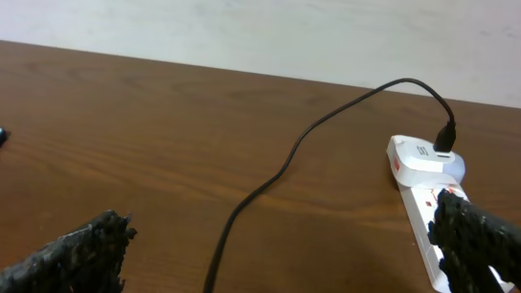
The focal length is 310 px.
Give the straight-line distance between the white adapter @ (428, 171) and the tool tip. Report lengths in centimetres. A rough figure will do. 28 centimetres
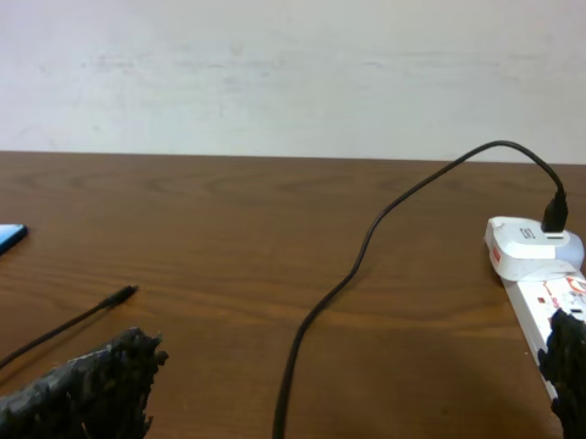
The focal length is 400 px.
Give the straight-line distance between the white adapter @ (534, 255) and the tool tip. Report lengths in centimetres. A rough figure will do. 27 centimetres
